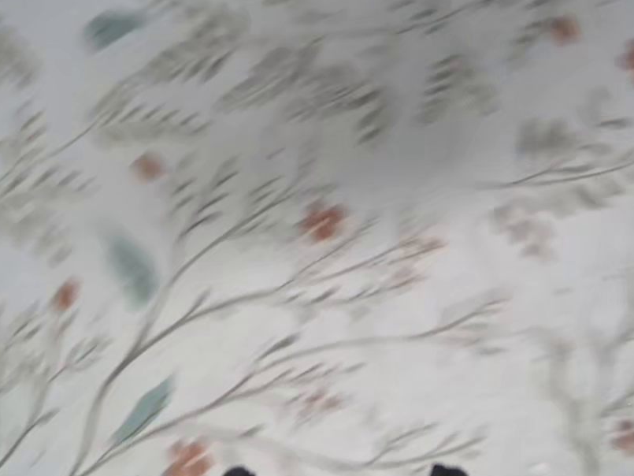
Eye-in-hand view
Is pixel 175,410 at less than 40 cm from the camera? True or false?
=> True.
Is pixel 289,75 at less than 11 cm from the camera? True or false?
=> False.
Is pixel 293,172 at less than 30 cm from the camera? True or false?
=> True.
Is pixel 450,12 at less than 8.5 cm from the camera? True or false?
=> False.
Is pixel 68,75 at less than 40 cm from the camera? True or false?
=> True.
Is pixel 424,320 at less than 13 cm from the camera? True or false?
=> False.
